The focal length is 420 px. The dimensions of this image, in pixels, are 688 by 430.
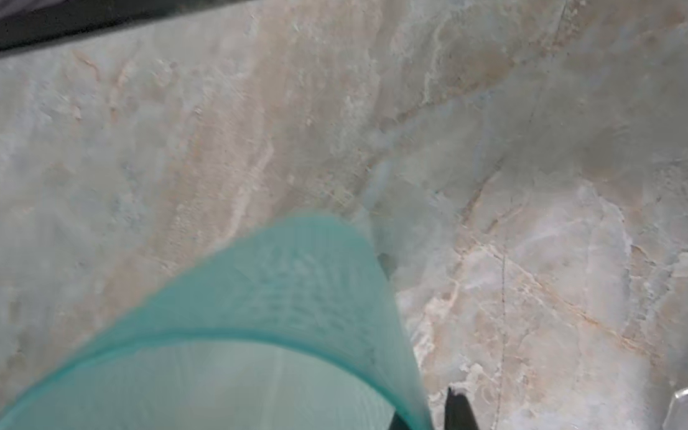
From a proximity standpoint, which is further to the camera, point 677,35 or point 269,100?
point 269,100

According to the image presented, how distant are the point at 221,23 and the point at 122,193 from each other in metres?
0.106

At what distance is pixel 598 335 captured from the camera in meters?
0.146

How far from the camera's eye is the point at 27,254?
11.68 inches

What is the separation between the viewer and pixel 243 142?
225 mm

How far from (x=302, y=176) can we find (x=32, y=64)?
0.707ft

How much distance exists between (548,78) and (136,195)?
0.734 feet

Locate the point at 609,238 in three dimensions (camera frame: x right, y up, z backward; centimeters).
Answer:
(10.1, -0.9, -14.5)

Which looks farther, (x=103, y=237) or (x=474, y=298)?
(x=103, y=237)

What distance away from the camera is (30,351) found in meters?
0.291

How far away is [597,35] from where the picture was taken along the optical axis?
0.481 feet

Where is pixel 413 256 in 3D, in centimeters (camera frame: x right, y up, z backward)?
(3.2, -1.6, -18.1)

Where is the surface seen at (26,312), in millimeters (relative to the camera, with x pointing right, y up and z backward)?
(-184, -52, -294)

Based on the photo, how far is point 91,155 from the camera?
0.904 ft

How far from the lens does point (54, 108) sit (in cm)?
29.3

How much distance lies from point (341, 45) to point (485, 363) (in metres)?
0.148

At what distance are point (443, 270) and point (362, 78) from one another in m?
0.090

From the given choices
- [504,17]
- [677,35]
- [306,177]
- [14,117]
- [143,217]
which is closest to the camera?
[677,35]

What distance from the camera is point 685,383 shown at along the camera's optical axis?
133 millimetres

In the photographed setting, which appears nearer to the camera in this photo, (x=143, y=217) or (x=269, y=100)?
(x=269, y=100)

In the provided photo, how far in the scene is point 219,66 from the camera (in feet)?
0.768

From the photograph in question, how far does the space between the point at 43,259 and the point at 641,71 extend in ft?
1.091

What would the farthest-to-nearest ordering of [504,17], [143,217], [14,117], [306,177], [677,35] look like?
[14,117] > [143,217] > [306,177] > [504,17] > [677,35]
